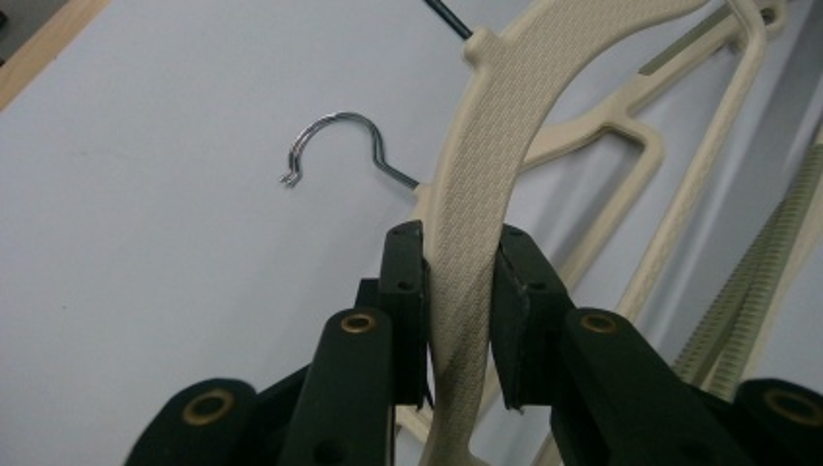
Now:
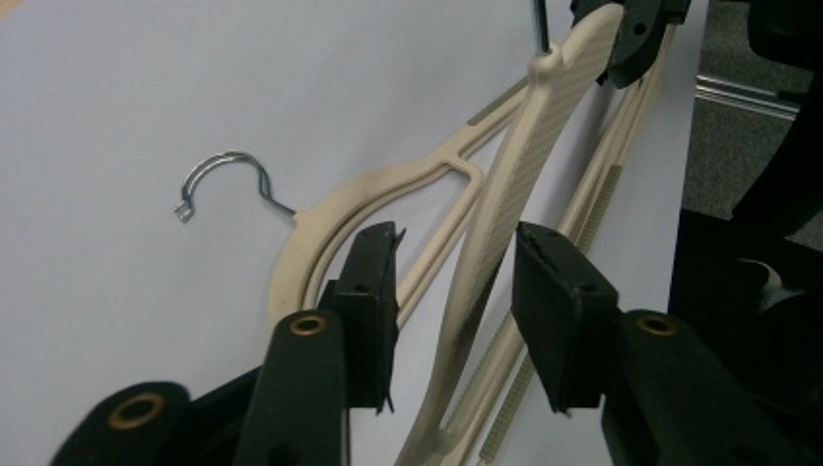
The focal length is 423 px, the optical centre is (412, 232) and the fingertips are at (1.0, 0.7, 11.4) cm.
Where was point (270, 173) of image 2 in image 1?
[386, 137]
